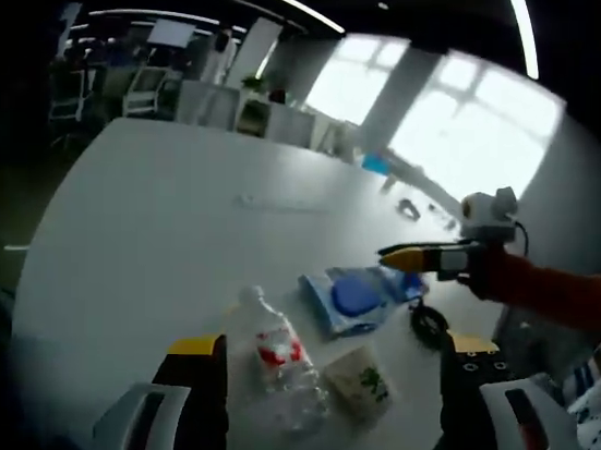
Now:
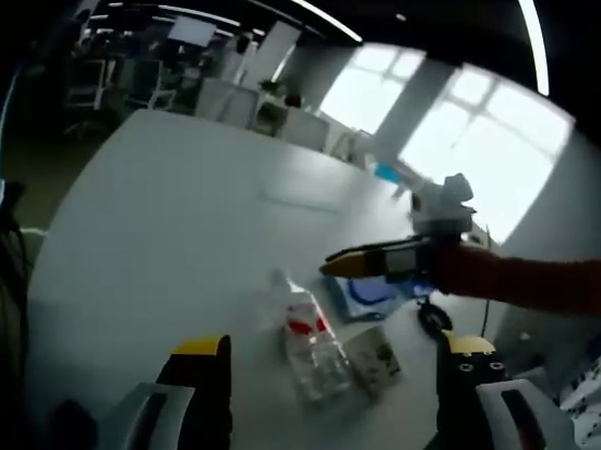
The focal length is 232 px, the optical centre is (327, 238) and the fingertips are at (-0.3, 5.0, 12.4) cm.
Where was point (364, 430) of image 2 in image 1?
out of view
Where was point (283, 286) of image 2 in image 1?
[254, 307]
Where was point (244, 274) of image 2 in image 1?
[222, 291]
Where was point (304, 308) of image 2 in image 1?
[276, 335]
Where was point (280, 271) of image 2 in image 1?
[252, 290]
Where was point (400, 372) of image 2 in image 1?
[388, 395]
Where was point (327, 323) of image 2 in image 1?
[303, 349]
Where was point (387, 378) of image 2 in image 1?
[373, 404]
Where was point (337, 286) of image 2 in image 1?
[317, 298]
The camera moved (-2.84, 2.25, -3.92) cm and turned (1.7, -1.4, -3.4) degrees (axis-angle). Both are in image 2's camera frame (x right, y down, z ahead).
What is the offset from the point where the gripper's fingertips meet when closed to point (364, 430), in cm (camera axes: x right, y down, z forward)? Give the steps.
In image 1: out of view, so can't triangulate
Estimated depth: about 20.6 cm
Right of the camera: about 4.5 cm
Down from the camera: about 23.3 cm
Offset = (right, down, depth) - fingertips = (4.5, 23.3, 20.6) - (-0.3, 5.0, 12.4) = (4.8, 18.3, 8.2) cm
If I closed now, would that point be between the fingertips? no
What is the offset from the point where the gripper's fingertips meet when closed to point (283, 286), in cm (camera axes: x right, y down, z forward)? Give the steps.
In image 1: (254, 307)
Lens distortion: too large to triangulate
Estimated depth: about 29.4 cm
Right of the camera: about -5.8 cm
Down from the camera: about 6.2 cm
Offset = (right, down, depth) - fingertips = (-5.8, 6.2, 29.4) - (-0.3, 5.0, 12.4) = (-5.5, 1.2, 17.0) cm
If I closed now, would that point be between the fingertips? no
